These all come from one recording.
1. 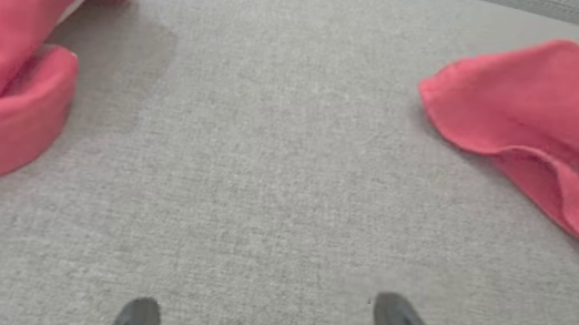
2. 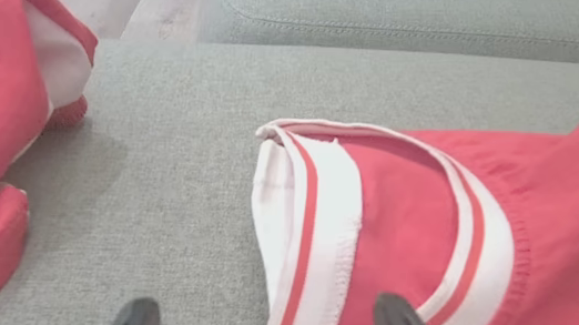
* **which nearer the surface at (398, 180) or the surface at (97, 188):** the surface at (398, 180)
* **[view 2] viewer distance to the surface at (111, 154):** 26.9cm
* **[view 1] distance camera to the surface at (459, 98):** 22.8cm
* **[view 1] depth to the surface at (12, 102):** 17.6cm
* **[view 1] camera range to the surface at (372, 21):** 32.7cm
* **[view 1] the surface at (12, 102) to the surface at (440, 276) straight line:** 15.1cm
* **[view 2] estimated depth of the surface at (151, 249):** 21.4cm
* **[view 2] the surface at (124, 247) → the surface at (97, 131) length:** 9.7cm
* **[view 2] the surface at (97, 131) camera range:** 28.8cm
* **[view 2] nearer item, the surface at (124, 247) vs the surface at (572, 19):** the surface at (124, 247)
